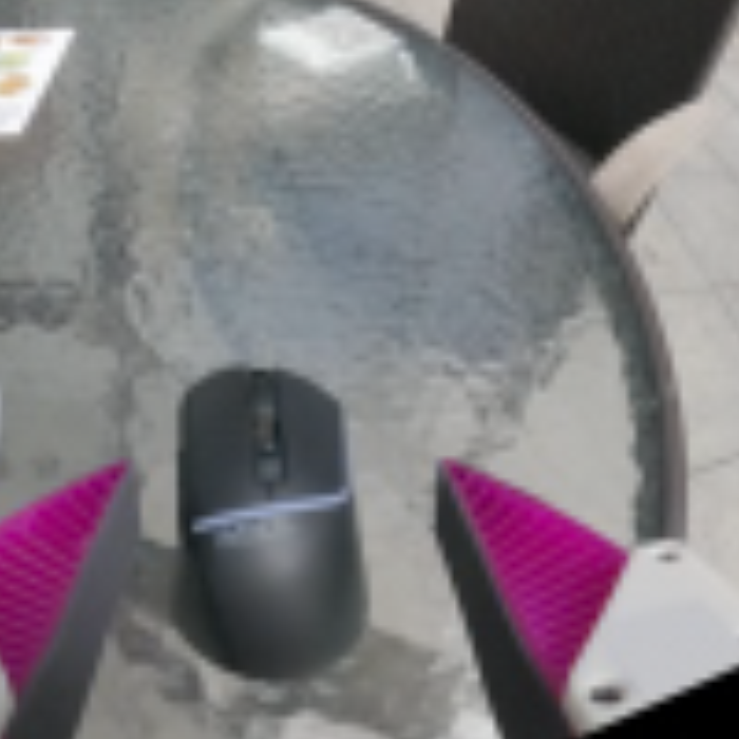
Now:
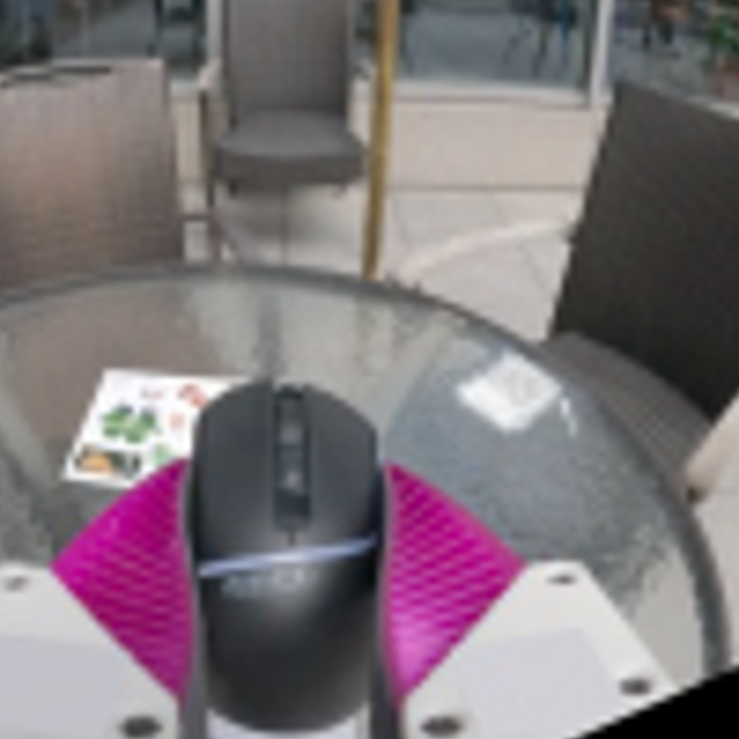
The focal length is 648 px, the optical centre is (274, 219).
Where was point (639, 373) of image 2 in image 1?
[537, 129]
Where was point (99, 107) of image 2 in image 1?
out of view
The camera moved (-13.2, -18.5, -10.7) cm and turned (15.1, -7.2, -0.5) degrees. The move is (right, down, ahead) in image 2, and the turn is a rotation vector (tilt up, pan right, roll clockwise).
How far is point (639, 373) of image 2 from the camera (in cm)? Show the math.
In image 1: (537, 129)
Lens distortion: too large to triangulate
Depth ~ 112.1 cm
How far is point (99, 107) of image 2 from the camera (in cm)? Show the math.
In image 1: out of view, so can't triangulate
Depth ~ 139.5 cm
